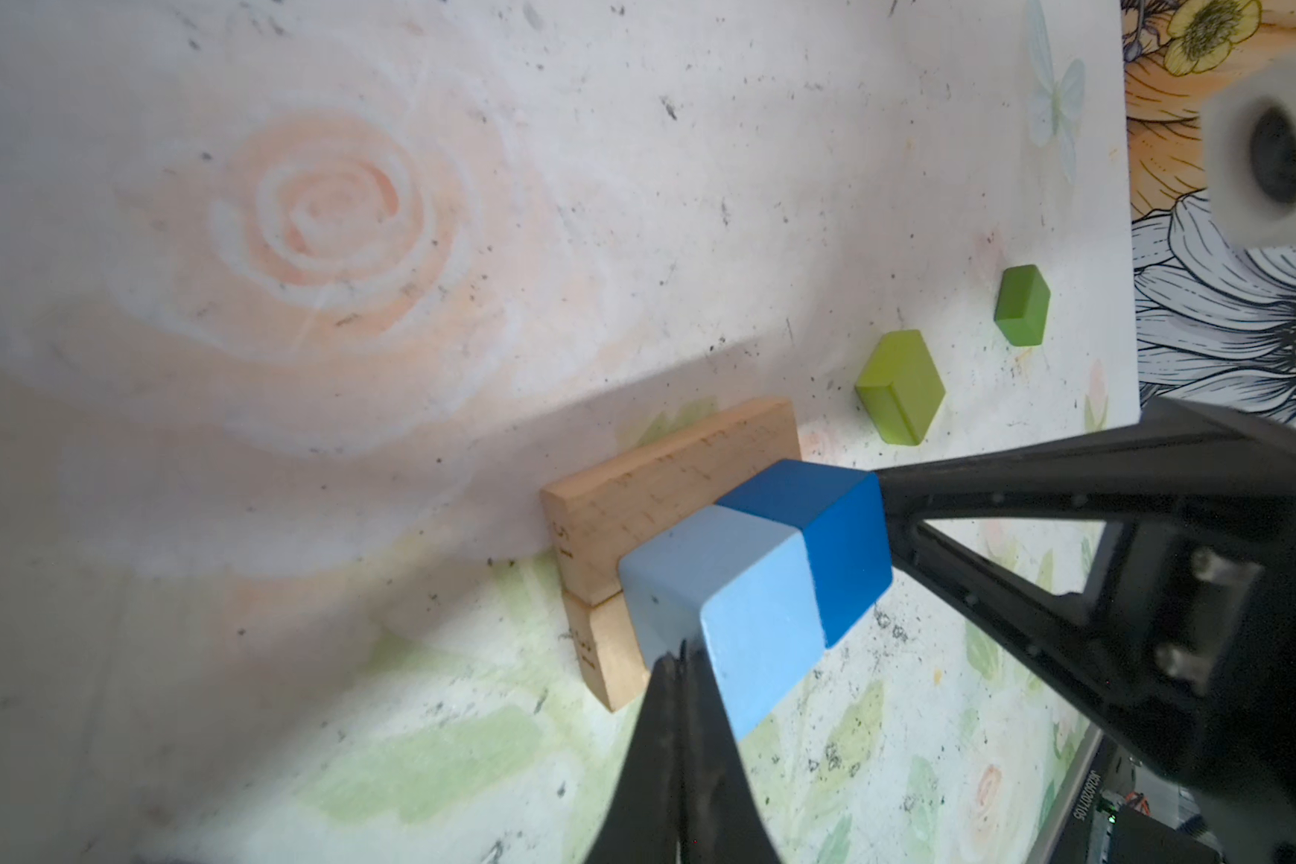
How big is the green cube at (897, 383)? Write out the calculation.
Physical size ~ 3.9 cm
Edges: (879, 341), (922, 438)
Size in pixels = sqrt((922 - 879)**2 + (438 - 341)**2) = 106 px
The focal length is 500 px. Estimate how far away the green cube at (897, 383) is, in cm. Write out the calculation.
Distance from the camera = focal length * physical size / size in pixels = 500 * 3.9 / 106 = 18.4 cm
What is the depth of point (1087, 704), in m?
0.111
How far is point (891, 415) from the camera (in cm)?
19.0
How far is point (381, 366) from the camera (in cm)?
9.9
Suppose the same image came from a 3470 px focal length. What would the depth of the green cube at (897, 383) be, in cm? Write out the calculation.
Distance from the camera = focal length * physical size / size in pixels = 3470 * 3.9 / 106 = 127.7 cm
